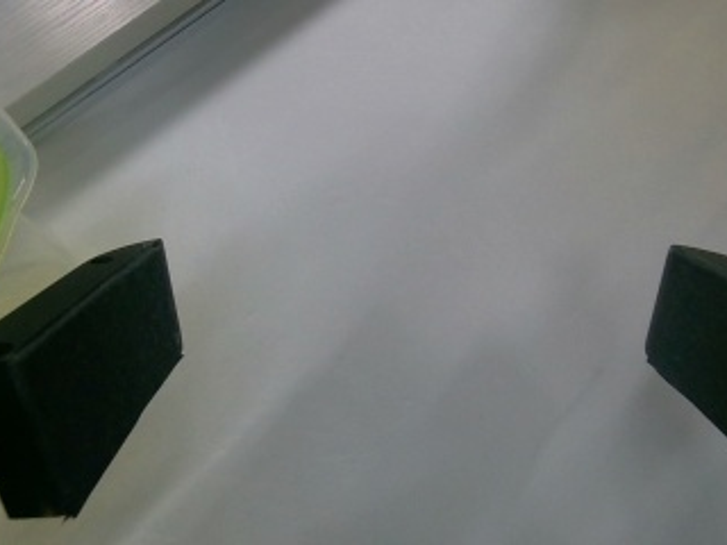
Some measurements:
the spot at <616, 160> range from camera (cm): 14.6
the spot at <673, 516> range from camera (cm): 10.4
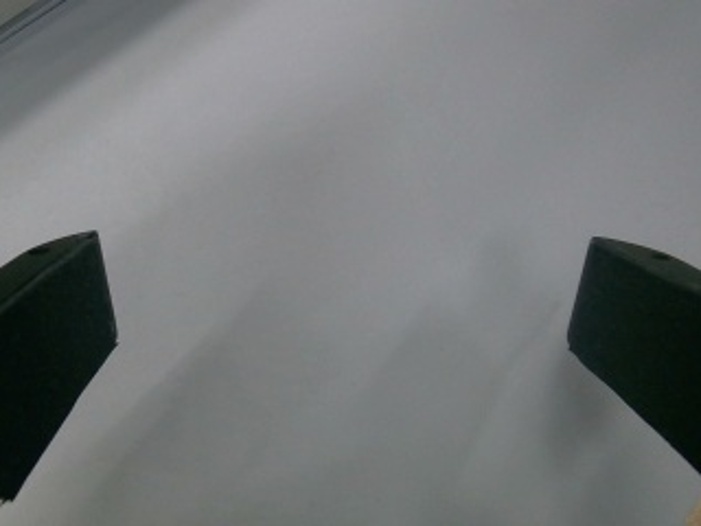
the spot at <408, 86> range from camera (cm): 15.5
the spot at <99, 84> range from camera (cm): 15.9
